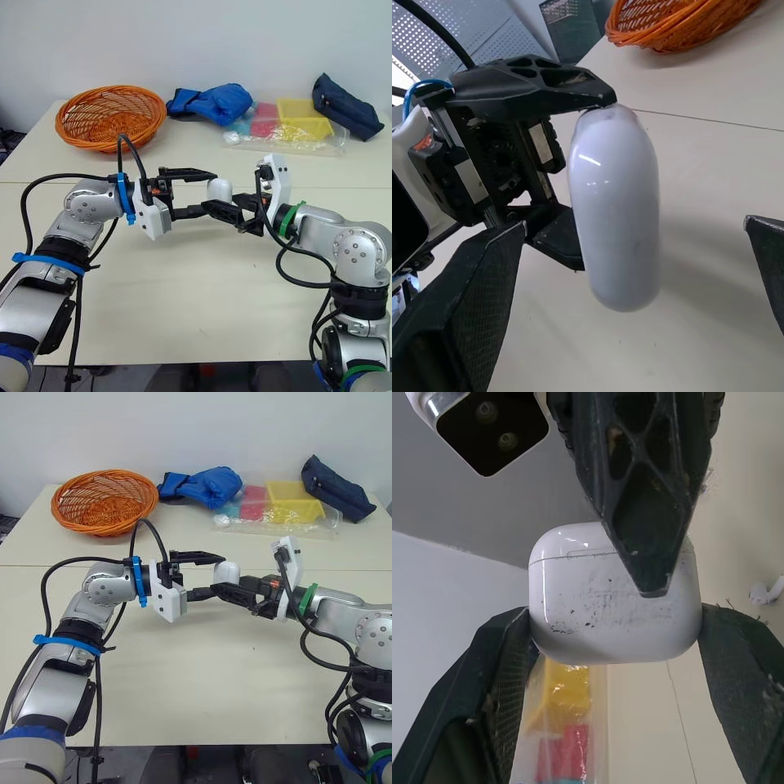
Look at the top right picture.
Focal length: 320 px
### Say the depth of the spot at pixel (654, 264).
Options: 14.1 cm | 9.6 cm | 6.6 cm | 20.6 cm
9.6 cm

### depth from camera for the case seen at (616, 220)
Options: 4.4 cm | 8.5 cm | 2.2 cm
8.5 cm

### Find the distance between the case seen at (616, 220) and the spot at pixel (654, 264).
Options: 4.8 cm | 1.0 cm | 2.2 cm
2.2 cm

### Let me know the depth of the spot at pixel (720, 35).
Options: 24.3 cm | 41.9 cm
41.9 cm

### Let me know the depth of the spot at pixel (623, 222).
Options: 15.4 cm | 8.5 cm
8.5 cm

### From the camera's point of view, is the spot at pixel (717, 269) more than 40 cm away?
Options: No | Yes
No

